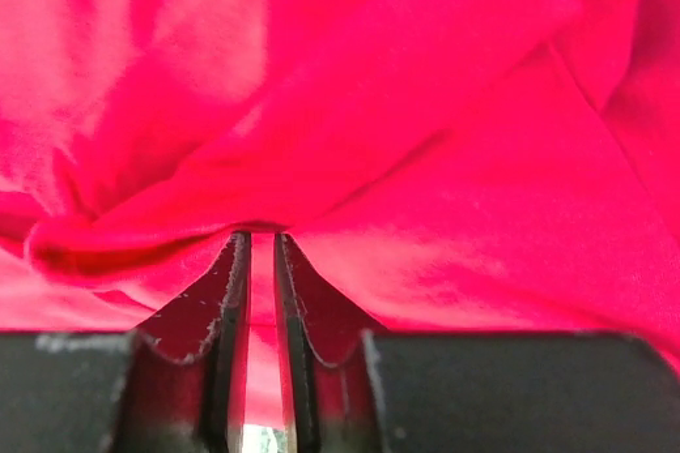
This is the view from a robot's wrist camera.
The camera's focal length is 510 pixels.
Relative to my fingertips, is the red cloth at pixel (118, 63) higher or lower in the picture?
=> Higher.
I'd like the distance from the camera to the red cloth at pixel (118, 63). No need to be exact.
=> Approximately 7 inches.
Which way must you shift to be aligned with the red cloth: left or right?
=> Left!
